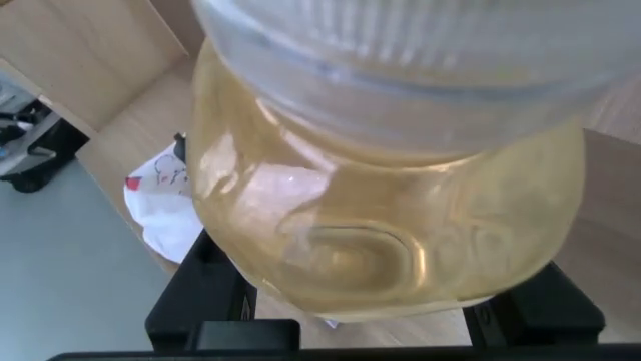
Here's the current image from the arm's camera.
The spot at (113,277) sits 54.4 in from the camera.
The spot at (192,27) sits 28.4 in from the camera.
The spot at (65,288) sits 55.5 in from the camera.
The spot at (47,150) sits 70.2 in from the camera.
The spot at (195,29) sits 28.3 in from the camera.
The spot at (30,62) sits 23.5 in from the camera.
